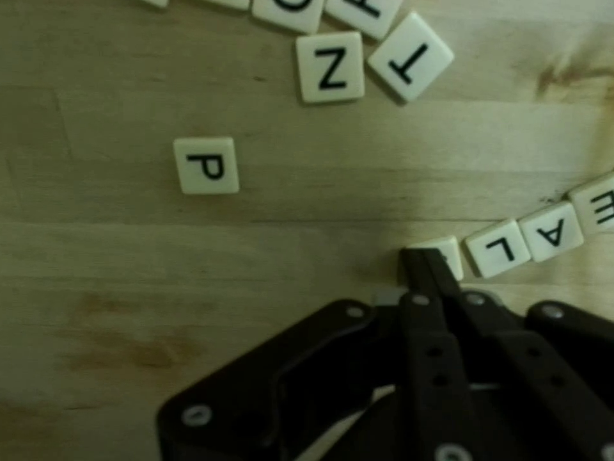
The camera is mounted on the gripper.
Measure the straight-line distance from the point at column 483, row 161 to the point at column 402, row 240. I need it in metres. 0.039 m
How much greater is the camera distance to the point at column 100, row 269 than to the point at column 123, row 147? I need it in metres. 0.024 m
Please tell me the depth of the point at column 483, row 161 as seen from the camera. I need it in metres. 0.154 m
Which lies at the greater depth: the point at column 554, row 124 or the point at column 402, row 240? The point at column 402, row 240
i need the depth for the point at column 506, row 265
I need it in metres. 0.168 m
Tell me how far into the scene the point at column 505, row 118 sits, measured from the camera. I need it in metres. 0.146 m
